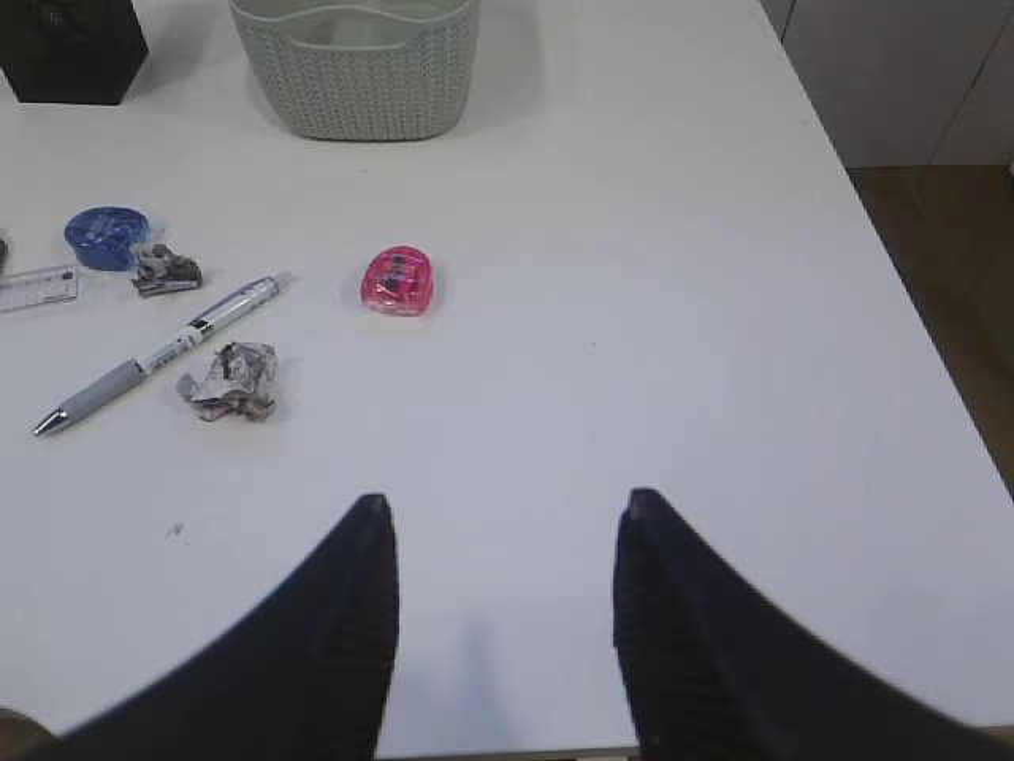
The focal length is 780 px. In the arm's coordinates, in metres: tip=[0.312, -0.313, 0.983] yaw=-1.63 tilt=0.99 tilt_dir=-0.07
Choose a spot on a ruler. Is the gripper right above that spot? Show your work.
Ruler: pixel (40, 286)
Where the gripper would land: (482, 717)
Gap right in the image: about -0.243 m
Gap up in the image: about 0.223 m
Image right, in the arm's axes = (cos(yaw), sin(yaw)) = (cos(-1.63), sin(-1.63)) = (-0.059, -0.998)
Image up, in the arm's axes = (-sin(yaw), cos(yaw)) = (0.998, -0.059)
Move = gap right * image right + gap up * image up = -0.243 * (-0.059, -0.998) + 0.223 * (0.998, -0.059) = (0.237, 0.229) m
Goal = tip + move = (0.312, -0.313) + (0.237, 0.229) = (0.549, -0.084) m
Distance to move = sqrt(0.237^2 + 0.229^2) = 0.330 m
Lined up (within 0.02 m)? 0.330 >= 0.02, so no
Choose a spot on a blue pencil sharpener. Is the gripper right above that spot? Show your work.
Blue pencil sharpener: pixel (103, 233)
Where the gripper would land: (482, 717)
Gap right in the image: about -0.215 m
Gap up in the image: about 0.256 m
Image right, in the arm's axes = (cos(yaw), sin(yaw)) = (cos(-1.63), sin(-1.63)) = (-0.059, -0.998)
Image up, in the arm's axes = (-sin(yaw), cos(yaw)) = (0.998, -0.059)
Move = gap right * image right + gap up * image up = -0.215 * (-0.059, -0.998) + 0.256 * (0.998, -0.059) = (0.268, 0.199) m
Goal = tip + move = (0.312, -0.313) + (0.268, 0.199) = (0.580, -0.114) m
Distance to move = sqrt(0.268^2 + 0.199^2) = 0.334 m
Lined up (within 0.02 m)? 0.334 >= 0.02, so no
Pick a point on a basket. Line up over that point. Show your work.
Basket: pixel (350, 70)
Where the gripper would land: (482, 717)
Gap right in the image: about -0.080 m
Gap up in the image: about 0.356 m
Image right, in the arm's axes = (cos(yaw), sin(yaw)) = (cos(-1.63), sin(-1.63)) = (-0.059, -0.998)
Image up, in the arm's axes = (-sin(yaw), cos(yaw)) = (0.998, -0.059)
Move = gap right * image right + gap up * image up = -0.080 * (-0.059, -0.998) + 0.356 * (0.998, -0.059) = (0.360, 0.059) m
Goal = tip + move = (0.312, -0.313) + (0.360, 0.059) = (0.672, -0.254) m
Distance to move = sqrt(0.360^2 + 0.059^2) = 0.365 m
Lined up already (within 0.02 m)? 0.365 >= 0.02, so no
